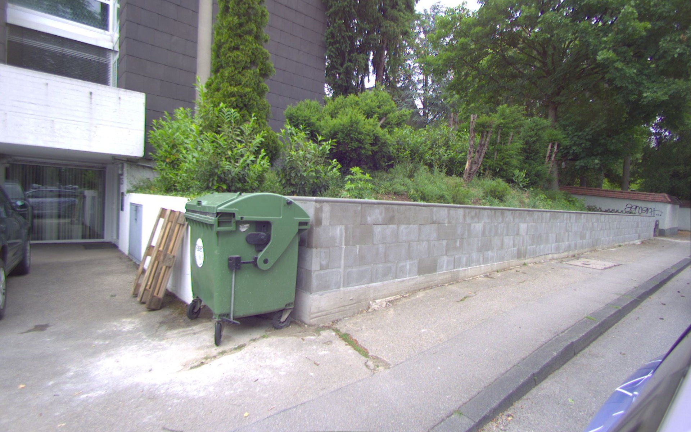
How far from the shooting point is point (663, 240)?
15775mm

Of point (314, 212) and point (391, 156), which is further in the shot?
point (391, 156)

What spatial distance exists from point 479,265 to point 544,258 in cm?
307

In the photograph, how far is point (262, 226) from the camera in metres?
3.57

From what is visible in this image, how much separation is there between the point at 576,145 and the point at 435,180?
11.9 m

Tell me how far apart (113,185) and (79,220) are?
1.25 meters

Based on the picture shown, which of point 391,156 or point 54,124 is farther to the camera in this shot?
point 391,156

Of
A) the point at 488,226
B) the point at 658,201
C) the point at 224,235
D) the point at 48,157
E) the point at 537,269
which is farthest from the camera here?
the point at 658,201

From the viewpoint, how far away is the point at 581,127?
1749 cm

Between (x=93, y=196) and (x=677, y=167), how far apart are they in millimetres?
27646

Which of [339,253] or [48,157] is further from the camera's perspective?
[48,157]

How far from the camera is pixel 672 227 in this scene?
20.1 meters

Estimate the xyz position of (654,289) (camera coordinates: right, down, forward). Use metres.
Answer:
(5.70, 1.35, 6.48)

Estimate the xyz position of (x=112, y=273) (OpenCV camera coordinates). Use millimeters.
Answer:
(-3862, 1009, 6045)

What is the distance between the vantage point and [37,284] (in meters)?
5.27

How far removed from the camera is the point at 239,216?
11.0ft

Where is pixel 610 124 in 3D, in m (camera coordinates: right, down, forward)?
(12.76, -4.00, 16.90)

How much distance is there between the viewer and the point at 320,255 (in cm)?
410

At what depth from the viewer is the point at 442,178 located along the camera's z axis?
31.7 feet

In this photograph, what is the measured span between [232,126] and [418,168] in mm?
5030

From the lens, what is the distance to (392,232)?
16.1ft

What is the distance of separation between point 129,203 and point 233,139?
3.80 m

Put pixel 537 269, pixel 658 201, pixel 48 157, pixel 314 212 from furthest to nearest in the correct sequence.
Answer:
1. pixel 658 201
2. pixel 48 157
3. pixel 537 269
4. pixel 314 212
